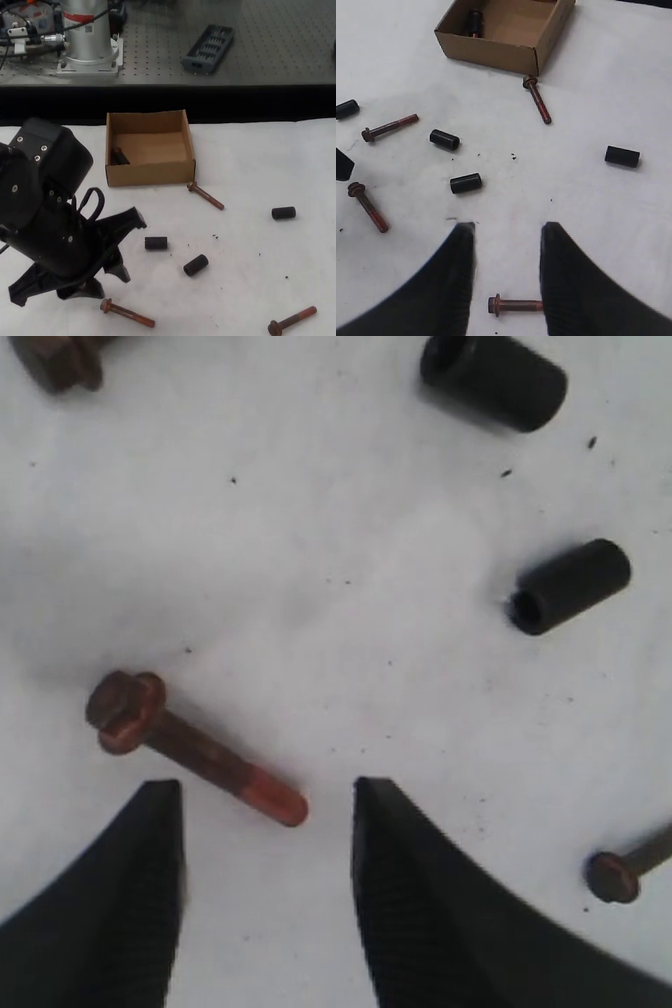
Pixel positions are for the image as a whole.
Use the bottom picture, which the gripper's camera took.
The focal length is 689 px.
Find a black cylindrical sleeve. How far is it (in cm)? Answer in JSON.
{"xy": [567, 587], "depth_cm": 20.1}
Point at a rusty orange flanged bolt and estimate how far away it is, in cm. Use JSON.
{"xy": [192, 750], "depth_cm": 17.2}
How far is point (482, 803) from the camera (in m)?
0.238
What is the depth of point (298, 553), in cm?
17.6
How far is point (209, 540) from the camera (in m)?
0.165
